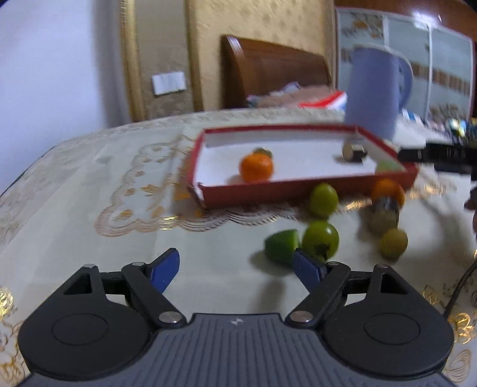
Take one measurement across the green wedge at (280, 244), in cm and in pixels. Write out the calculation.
Real span ≈ 2.9 cm
Endpoints: (274, 262), (287, 229)
Apparent span = √((287 - 274)² + (262 - 229)²) = 35 px
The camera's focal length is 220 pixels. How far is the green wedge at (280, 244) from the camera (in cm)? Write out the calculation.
Depth = focal length · real span / apparent span = 220 · 2.9 / 35 = 18.2 cm
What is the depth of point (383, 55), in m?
0.347
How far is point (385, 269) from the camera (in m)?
0.082
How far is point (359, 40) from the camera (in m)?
2.460
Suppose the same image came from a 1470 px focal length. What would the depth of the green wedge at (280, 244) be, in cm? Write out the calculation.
Depth = focal length · real span / apparent span = 1470 · 2.9 / 35 = 121.8 cm
